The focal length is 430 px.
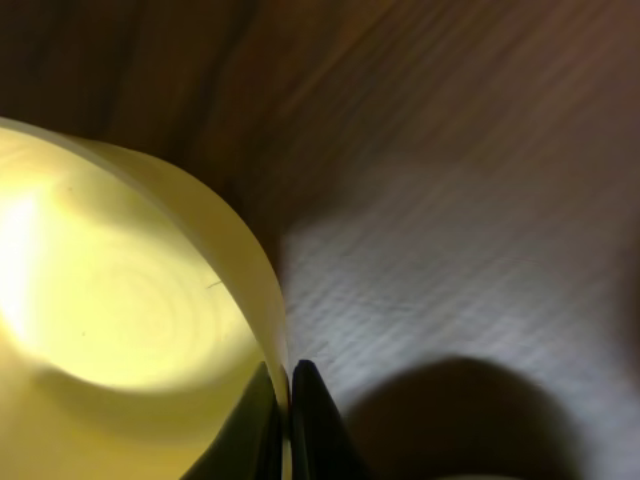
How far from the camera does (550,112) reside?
119 millimetres

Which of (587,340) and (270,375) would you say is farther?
(587,340)

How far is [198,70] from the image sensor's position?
11.7 centimetres

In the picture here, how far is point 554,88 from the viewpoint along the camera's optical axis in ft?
0.385

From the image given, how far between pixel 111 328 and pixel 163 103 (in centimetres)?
7.4

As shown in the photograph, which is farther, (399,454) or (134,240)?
(399,454)

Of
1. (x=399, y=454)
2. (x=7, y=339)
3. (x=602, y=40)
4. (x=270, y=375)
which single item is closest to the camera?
(x=270, y=375)

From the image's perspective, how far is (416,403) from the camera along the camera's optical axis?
14.8 cm

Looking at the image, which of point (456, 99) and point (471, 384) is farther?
point (471, 384)

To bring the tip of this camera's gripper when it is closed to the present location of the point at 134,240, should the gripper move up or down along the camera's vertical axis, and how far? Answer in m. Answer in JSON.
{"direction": "up", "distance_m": 0.034}

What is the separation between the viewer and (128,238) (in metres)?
0.125

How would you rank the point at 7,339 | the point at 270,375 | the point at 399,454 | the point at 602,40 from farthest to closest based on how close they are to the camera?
the point at 399,454 > the point at 7,339 > the point at 602,40 > the point at 270,375

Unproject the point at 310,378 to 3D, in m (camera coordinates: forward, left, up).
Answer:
(0.082, 0.002, -0.026)

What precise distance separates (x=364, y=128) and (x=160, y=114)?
0.058 meters

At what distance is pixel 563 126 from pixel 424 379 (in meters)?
0.085

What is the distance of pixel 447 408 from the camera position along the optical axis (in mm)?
148

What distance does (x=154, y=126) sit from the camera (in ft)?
0.400

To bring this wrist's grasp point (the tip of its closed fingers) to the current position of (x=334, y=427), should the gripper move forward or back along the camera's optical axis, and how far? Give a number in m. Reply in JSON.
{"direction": "back", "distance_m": 0.030}

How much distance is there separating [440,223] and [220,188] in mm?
65

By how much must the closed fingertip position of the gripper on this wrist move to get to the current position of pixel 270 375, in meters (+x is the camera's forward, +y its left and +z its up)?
(-0.014, 0.001, 0.009)

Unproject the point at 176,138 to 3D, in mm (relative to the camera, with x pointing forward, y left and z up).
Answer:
(123, 42, 30)

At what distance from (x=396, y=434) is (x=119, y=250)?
111mm

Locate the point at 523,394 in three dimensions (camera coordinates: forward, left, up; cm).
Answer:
(14.6, -6.5, -5.0)

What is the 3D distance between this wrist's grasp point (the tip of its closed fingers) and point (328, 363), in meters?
0.052

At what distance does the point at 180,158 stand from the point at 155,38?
3.3 cm

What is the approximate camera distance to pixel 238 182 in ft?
0.414

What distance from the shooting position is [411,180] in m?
0.126
